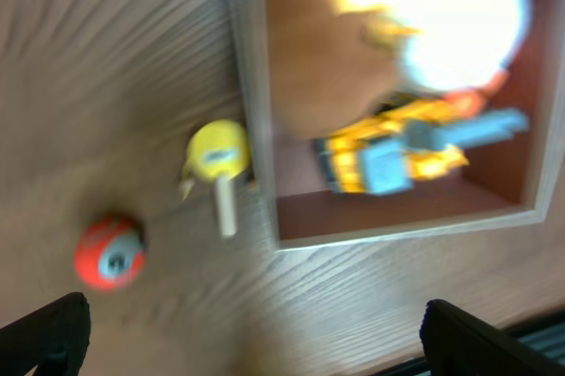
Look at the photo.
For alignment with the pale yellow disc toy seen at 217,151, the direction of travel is left.
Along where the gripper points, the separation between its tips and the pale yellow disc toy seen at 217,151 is 202 mm.
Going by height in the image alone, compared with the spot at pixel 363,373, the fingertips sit higher.
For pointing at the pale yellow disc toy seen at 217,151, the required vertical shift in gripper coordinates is down.
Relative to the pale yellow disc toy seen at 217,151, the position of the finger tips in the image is lower.
